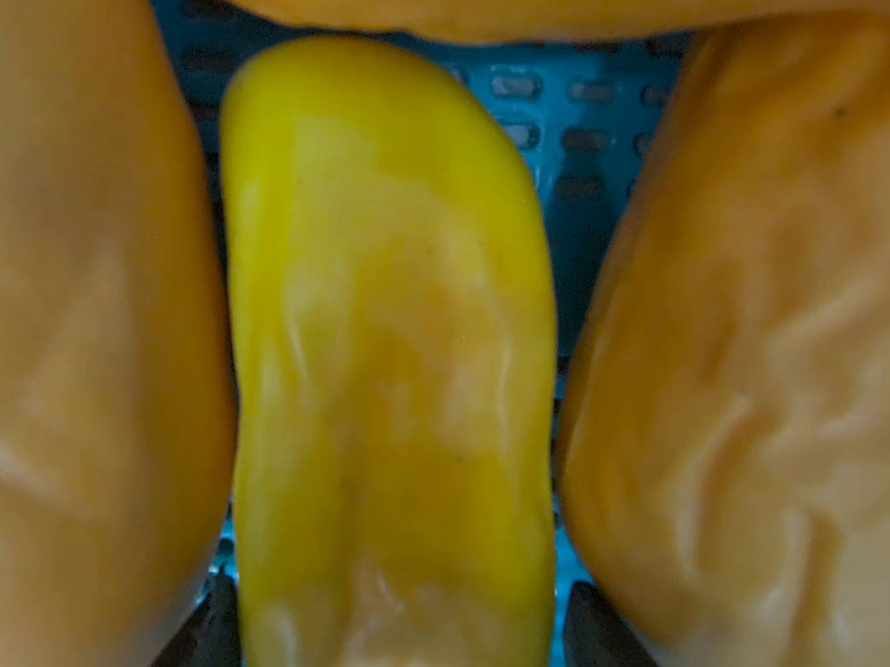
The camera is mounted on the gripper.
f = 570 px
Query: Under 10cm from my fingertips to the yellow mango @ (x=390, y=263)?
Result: yes
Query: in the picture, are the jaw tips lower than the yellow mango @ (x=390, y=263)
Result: yes
